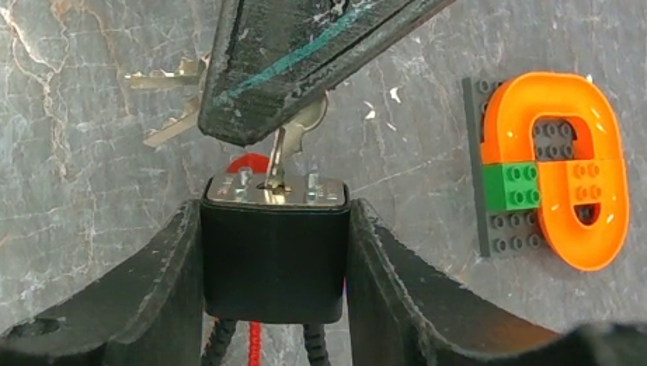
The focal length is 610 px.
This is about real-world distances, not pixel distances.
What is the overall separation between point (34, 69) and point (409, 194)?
0.241m

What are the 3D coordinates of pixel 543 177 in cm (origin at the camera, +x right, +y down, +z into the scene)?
(15.2, -0.5, 43.2)

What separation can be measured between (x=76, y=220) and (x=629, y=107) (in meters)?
0.461

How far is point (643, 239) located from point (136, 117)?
1.414 ft

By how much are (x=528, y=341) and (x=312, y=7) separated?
0.080 metres

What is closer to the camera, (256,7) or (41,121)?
(256,7)

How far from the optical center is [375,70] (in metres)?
0.403

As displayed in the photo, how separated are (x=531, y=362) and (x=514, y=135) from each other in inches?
15.81

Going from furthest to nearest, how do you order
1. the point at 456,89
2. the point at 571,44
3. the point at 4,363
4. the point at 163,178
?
the point at 571,44 > the point at 456,89 > the point at 163,178 > the point at 4,363

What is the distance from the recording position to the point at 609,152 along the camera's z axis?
0.470m

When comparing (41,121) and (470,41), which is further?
(470,41)

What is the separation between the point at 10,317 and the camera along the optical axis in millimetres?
284

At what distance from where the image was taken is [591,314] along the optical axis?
0.487 metres

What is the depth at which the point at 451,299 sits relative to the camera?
88 mm

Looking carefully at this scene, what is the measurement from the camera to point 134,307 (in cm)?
8.2

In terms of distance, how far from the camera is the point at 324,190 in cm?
14.0

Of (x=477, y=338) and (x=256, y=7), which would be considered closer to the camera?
(x=477, y=338)

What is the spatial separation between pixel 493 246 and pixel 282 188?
320 mm

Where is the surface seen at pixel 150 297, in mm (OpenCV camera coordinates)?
(-25, 16, 86)

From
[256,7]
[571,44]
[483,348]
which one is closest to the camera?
[483,348]

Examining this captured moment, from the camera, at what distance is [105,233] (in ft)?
1.013

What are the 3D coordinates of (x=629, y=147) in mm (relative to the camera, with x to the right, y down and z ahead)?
(259, -31, 530)

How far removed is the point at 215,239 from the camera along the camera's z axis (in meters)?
0.134
